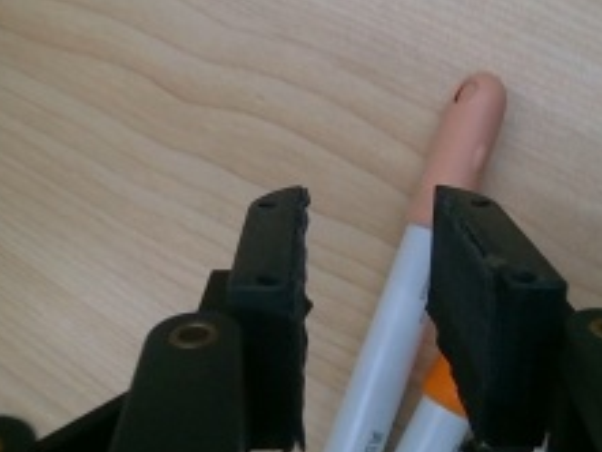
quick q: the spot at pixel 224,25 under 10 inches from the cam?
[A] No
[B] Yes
[B] Yes
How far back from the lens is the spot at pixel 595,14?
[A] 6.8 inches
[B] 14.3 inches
[A] 6.8 inches
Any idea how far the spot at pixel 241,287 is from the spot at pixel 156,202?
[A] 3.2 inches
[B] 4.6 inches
[B] 4.6 inches
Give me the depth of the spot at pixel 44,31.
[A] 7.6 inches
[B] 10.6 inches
[A] 7.6 inches
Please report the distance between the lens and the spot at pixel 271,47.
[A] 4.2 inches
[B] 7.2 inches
[B] 7.2 inches
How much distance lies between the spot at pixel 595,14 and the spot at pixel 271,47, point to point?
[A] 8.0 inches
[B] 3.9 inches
[B] 3.9 inches
